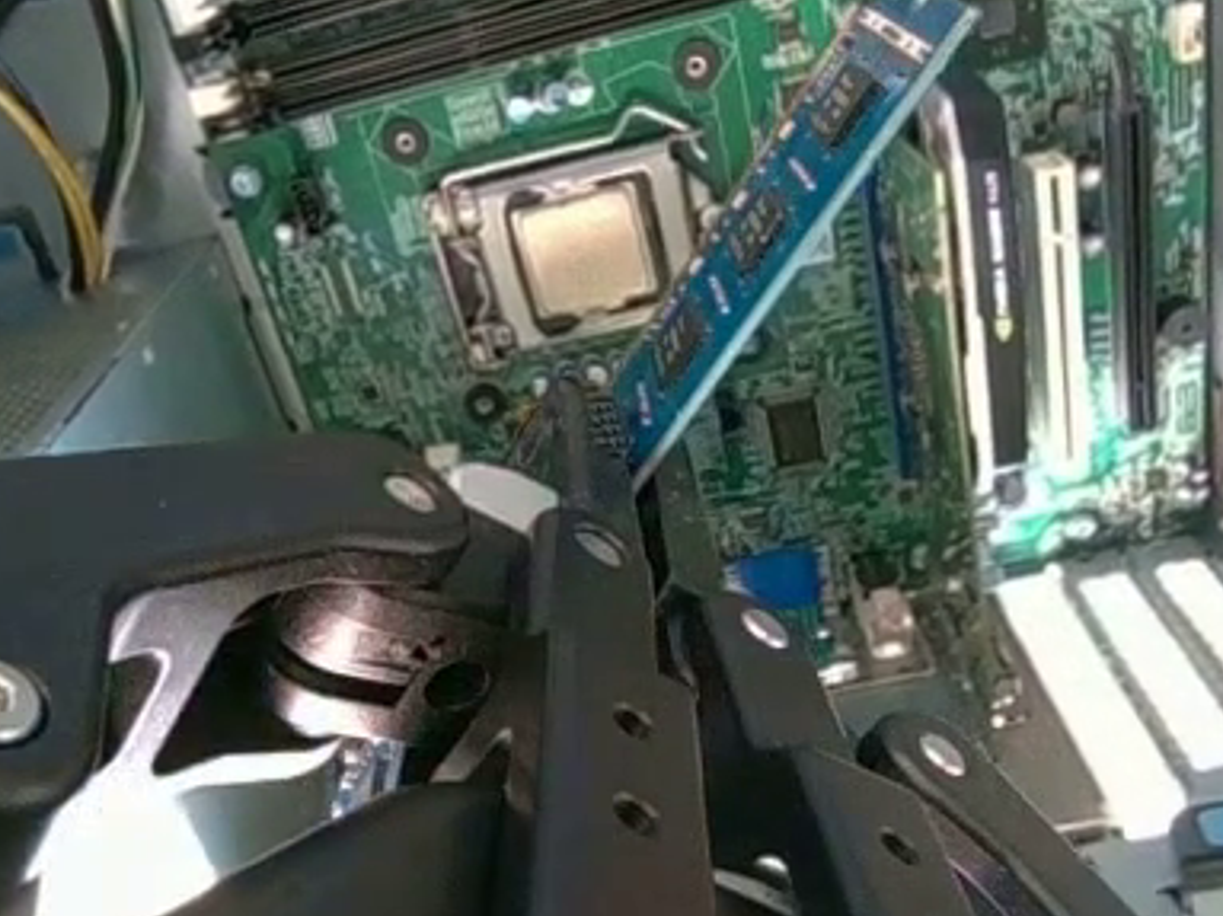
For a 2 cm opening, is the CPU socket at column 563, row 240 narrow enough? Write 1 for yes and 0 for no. 0
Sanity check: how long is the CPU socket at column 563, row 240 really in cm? approx. 7.2 cm
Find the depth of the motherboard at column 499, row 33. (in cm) approx. 30.6 cm
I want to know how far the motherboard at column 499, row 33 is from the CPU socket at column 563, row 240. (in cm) approx. 5.3 cm
